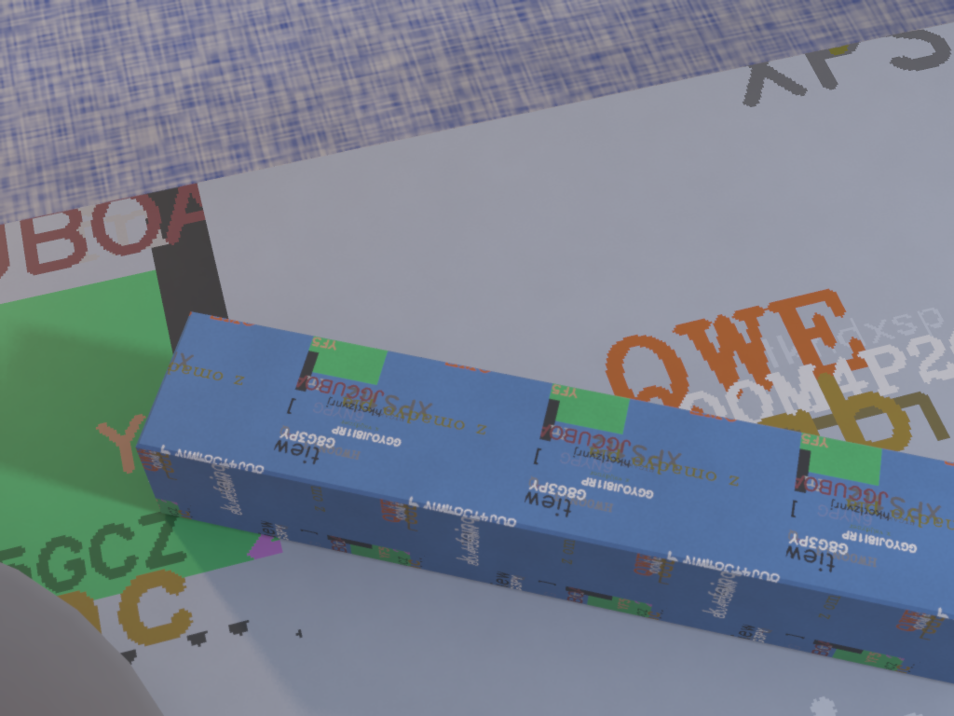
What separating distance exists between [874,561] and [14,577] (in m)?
0.201

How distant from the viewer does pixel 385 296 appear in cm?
41.7

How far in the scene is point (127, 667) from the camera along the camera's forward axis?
335mm

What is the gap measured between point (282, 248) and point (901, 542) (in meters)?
0.193

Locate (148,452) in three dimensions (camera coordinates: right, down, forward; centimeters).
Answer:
(-7.9, 2.3, 35.0)

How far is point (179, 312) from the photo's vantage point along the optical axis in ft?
1.357

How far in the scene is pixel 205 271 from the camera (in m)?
0.421

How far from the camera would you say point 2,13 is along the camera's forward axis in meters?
1.424

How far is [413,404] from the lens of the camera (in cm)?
35.5

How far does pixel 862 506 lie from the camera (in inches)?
13.42

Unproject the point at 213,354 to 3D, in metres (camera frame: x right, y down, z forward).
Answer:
(-0.065, -0.001, 0.363)

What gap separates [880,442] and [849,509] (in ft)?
0.188

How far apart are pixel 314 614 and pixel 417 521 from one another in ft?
0.132

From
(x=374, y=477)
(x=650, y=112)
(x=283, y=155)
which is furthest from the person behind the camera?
(x=283, y=155)

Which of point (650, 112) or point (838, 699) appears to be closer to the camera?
point (838, 699)

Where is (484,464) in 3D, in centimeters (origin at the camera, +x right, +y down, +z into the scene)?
(0.2, 2.5, 34.6)

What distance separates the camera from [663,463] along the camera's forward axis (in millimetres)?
347

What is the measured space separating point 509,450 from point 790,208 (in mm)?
138

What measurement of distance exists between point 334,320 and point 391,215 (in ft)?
0.132

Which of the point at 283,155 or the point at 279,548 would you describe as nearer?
the point at 279,548

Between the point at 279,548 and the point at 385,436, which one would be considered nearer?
the point at 385,436

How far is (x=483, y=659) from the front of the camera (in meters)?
0.359

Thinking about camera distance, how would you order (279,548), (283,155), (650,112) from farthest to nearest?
(283,155) > (650,112) > (279,548)
